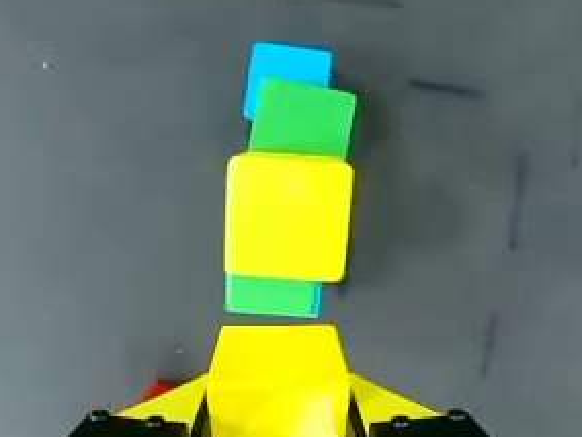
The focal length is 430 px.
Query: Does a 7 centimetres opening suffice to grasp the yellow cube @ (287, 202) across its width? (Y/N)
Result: Y
